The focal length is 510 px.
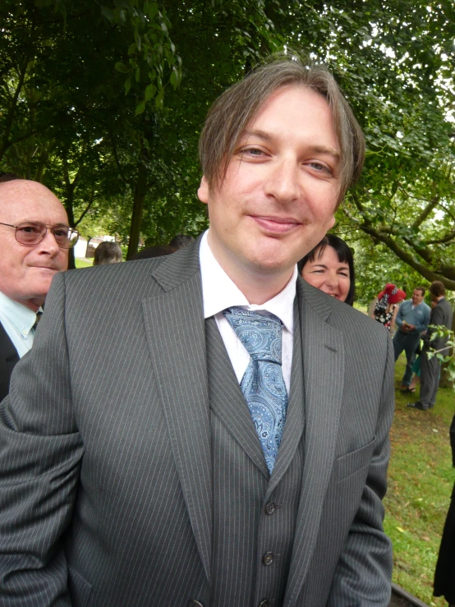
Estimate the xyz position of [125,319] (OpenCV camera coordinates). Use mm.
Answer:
(-283, 46, 1412)

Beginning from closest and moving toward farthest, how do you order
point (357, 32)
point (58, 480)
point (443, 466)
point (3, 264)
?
point (58, 480)
point (3, 264)
point (357, 32)
point (443, 466)

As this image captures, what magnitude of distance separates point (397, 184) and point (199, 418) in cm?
668

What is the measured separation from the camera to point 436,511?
5555mm

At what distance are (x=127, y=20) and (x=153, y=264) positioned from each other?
310 centimetres

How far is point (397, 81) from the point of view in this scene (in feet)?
20.8

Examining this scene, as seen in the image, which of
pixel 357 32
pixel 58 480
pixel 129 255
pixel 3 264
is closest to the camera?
pixel 58 480

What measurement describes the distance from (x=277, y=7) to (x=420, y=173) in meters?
2.99

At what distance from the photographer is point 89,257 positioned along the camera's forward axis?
4922 centimetres

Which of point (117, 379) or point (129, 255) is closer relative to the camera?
point (117, 379)

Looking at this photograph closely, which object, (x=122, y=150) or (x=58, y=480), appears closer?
(x=58, y=480)

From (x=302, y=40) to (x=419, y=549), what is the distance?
5361mm

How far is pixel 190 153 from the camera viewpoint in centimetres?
820

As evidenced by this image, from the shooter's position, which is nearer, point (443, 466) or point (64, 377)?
point (64, 377)

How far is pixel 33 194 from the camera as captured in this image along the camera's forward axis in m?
2.35

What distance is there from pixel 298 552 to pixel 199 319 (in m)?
0.68

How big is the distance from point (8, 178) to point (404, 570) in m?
4.18

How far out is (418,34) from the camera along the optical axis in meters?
6.13

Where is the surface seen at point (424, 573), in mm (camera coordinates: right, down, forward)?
(1635, 2246, 4234)

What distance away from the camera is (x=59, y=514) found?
134cm

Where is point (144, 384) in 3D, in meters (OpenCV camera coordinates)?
(-0.22, 0.21, 1.33)

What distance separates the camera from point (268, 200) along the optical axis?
4.57 ft

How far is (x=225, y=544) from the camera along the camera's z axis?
4.34 feet
